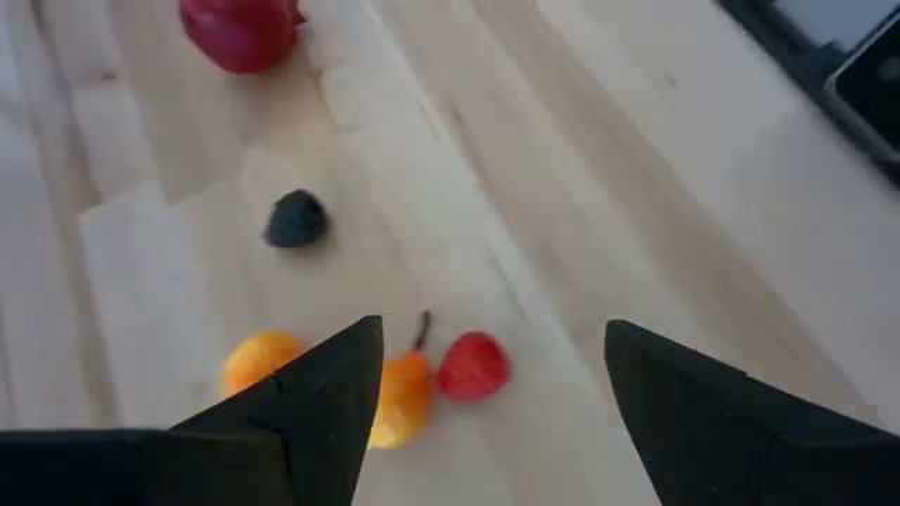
Query: From which side of the photo should a sideways-moving cover start so that the red berry at pixel (473, 371) stays visible longer than the orange berry at pixel (273, 346), right or left?
A. right
B. left
Result: B.
Query: Suppose the orange berry at pixel (273, 346) gets flicked horizontally so it leaves the picture as soon as possible. Does it go right or left?
A. right
B. left
Result: B.
